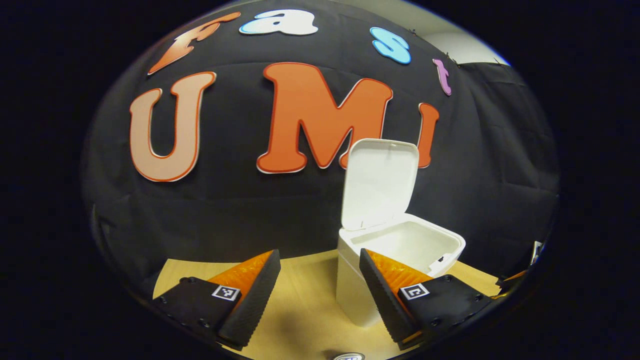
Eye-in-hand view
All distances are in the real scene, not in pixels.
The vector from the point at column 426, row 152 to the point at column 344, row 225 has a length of 48.3 centimetres.
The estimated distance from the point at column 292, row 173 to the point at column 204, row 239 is 37.0 centimetres.
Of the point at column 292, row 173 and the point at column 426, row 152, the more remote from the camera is the point at column 426, row 152.
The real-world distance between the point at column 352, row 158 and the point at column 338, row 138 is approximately 15.7 centimetres.
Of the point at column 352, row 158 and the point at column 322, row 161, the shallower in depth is the point at column 352, row 158.
